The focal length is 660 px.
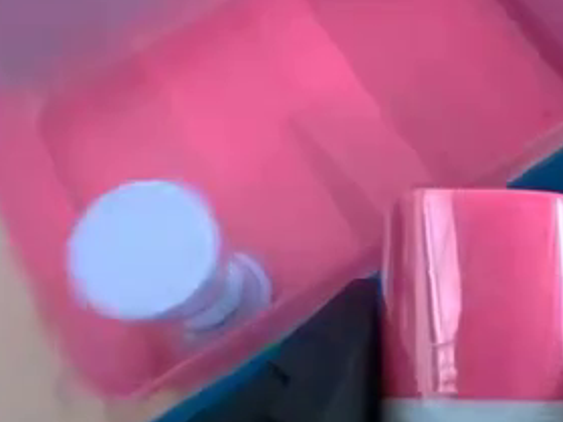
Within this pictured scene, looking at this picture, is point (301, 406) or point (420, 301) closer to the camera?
point (301, 406)

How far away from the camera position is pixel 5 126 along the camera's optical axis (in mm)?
330

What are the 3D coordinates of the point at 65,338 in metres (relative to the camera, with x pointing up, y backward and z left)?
(-0.045, -0.257, 0.075)

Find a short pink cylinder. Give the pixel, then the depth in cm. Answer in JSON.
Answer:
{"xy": [483, 311], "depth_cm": 8.6}

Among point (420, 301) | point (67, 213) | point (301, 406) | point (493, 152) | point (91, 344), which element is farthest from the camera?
point (67, 213)

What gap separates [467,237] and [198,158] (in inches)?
10.06

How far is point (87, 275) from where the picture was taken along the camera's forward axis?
215mm

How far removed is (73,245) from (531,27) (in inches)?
9.46

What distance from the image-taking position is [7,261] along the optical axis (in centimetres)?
33.6

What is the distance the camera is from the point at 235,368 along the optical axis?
248mm

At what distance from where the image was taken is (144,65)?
14.05 inches

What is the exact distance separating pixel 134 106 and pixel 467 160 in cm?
17.0

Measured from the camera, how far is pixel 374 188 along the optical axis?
1.024 feet

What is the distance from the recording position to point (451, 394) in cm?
8.4

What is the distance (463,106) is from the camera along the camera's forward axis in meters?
0.316

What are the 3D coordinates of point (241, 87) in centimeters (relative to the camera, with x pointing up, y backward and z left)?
(6.3, -34.2, 1.9)

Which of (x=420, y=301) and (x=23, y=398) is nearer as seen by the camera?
(x=420, y=301)
